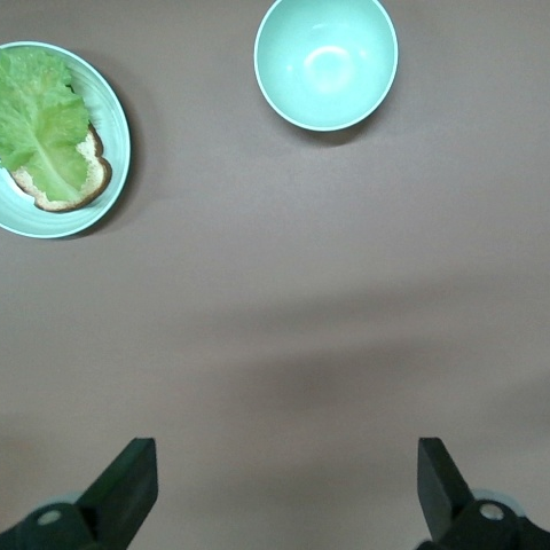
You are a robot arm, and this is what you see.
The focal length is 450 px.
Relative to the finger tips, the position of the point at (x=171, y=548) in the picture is lower.
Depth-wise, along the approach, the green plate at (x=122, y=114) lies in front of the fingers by 31 centimeters.
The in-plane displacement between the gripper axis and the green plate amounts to 19 centimeters left and 21 centimeters up.
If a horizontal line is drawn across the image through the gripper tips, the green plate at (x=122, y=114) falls above it.
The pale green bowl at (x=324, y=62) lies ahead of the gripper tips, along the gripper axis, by 31 centimeters.
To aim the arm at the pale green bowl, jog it 2 centimeters right and 26 centimeters up.
